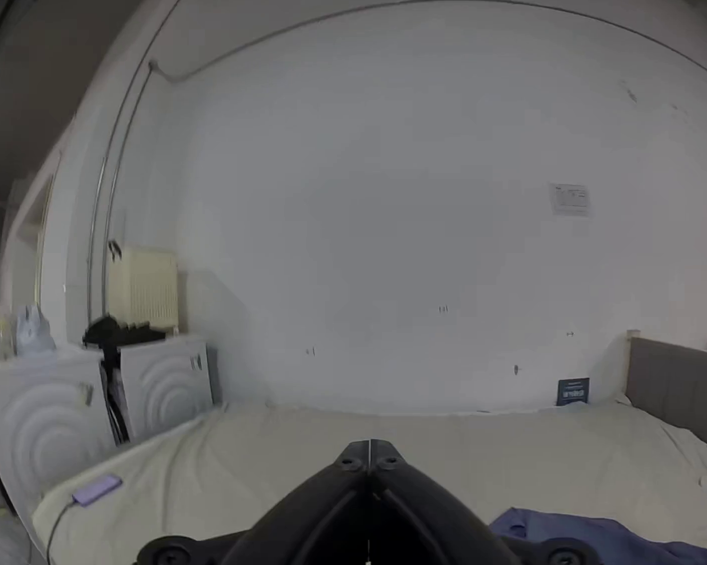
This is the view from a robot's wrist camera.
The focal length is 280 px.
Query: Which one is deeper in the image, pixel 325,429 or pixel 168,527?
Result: Pixel 325,429.
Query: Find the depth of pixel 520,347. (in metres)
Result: About 1.112 meters.
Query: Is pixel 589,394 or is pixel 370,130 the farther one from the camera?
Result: Pixel 370,130.
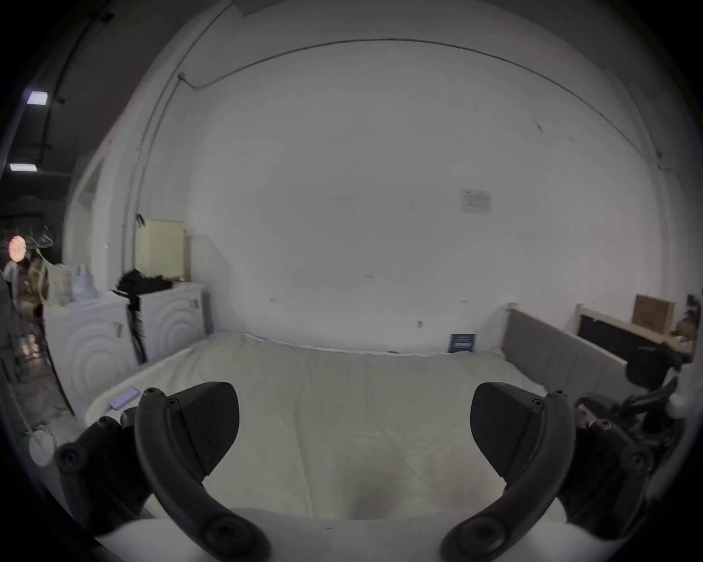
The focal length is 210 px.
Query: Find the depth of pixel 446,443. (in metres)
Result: About 0.494 meters.
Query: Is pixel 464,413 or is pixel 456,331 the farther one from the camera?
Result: Pixel 456,331.
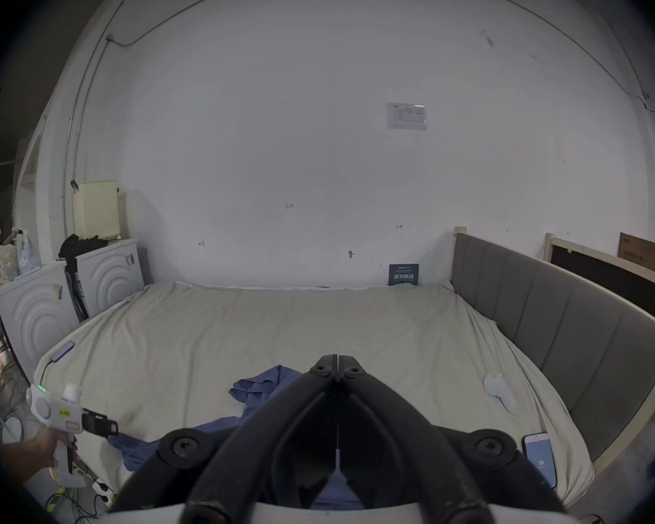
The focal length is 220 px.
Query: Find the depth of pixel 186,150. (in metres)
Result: About 1.180 meters.
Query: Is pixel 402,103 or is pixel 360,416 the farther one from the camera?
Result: Pixel 402,103.
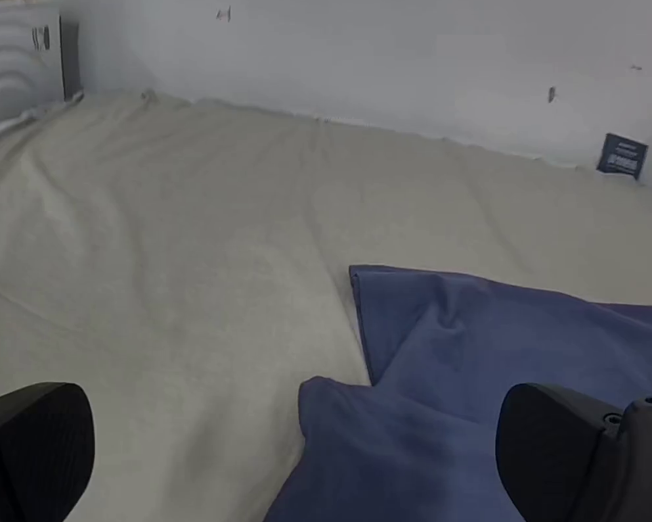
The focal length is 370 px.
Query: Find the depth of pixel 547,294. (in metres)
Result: About 0.369 meters.
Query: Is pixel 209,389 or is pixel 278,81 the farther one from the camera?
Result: Pixel 278,81.
